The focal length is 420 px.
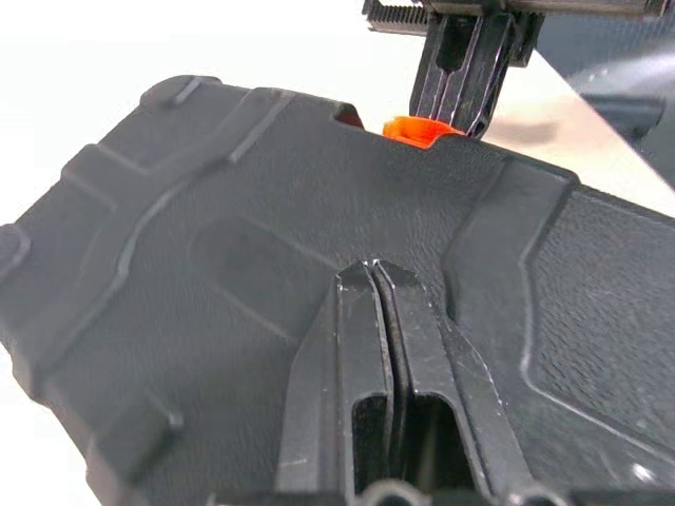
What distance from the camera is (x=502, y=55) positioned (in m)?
0.148

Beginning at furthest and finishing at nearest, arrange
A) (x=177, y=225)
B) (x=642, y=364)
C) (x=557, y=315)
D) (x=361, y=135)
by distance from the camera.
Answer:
1. (x=177, y=225)
2. (x=361, y=135)
3. (x=557, y=315)
4. (x=642, y=364)

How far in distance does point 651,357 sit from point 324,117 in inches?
4.69

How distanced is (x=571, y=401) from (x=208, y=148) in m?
0.142

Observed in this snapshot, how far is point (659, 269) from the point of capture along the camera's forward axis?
0.101 meters

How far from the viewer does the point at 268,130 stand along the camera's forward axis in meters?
0.155

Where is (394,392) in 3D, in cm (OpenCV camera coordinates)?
(0.9, 2.1, 6.4)

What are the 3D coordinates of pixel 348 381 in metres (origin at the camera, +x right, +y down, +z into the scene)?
(0.002, 0.019, 0.062)

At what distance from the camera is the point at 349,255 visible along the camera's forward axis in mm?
140

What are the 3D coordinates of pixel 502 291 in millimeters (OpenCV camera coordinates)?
(47, 11, 119)

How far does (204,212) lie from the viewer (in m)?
0.169

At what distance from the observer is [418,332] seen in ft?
0.240

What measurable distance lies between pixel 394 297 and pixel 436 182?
0.172ft

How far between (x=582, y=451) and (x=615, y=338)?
0.026 meters

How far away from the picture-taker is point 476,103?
0.507ft

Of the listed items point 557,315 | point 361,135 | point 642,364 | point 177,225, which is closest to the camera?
point 642,364

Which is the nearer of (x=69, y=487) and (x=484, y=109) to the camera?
(x=69, y=487)

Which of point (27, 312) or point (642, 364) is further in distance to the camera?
point (27, 312)

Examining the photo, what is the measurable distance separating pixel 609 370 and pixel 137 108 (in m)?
0.199

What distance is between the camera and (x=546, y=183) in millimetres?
119

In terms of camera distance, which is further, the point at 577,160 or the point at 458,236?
the point at 577,160

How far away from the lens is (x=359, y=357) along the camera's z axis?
0.065 m
